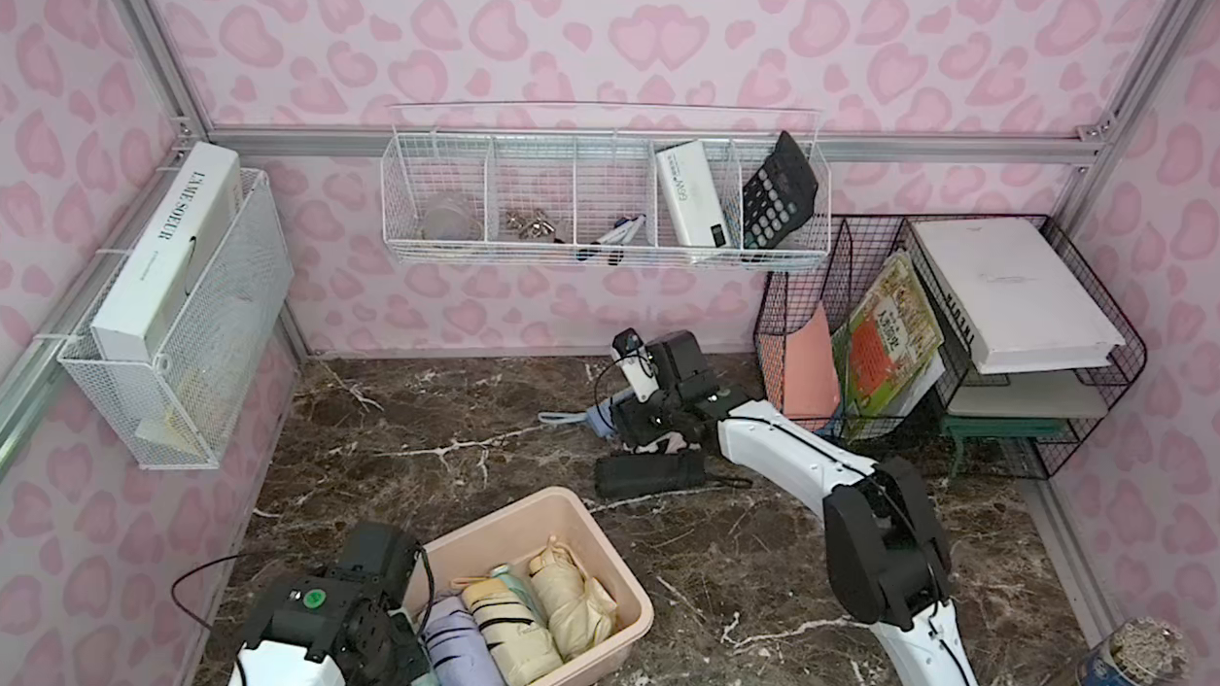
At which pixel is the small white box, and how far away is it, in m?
(699, 215), 0.941 m
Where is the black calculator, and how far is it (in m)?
(781, 193), 0.931 m
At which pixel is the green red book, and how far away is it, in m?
(889, 341), 1.041 m
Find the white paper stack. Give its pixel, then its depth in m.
(1015, 295), 0.959 m
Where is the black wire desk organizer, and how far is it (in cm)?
(1027, 424), 99.2 cm
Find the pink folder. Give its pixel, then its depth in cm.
(813, 371), 114.2 cm
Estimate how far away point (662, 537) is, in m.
1.000
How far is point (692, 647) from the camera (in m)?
0.908
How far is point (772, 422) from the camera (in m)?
0.754
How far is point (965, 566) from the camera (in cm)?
97.7
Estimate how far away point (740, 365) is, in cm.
121.6
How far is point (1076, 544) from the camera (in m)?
1.042
